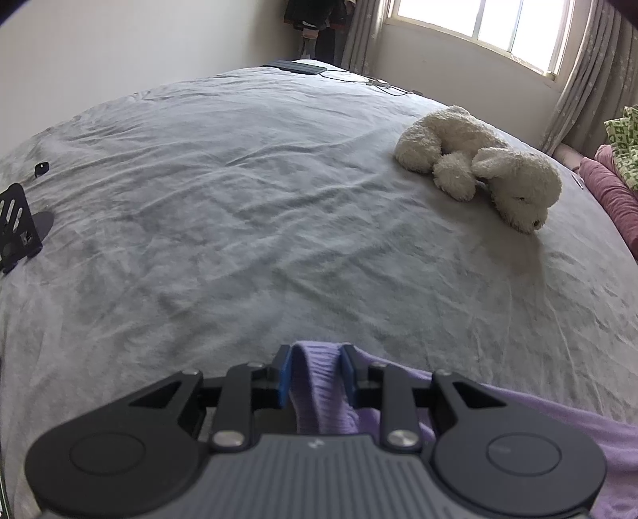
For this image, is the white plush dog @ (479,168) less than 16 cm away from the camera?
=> Nope.
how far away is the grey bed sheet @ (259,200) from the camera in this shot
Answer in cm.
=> 29.7 cm.
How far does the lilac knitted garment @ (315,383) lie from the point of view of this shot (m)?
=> 0.147 m.
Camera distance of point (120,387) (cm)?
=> 14.5 cm.
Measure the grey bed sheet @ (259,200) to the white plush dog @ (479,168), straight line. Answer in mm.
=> 302 mm.
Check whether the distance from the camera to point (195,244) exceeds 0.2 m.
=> Yep.
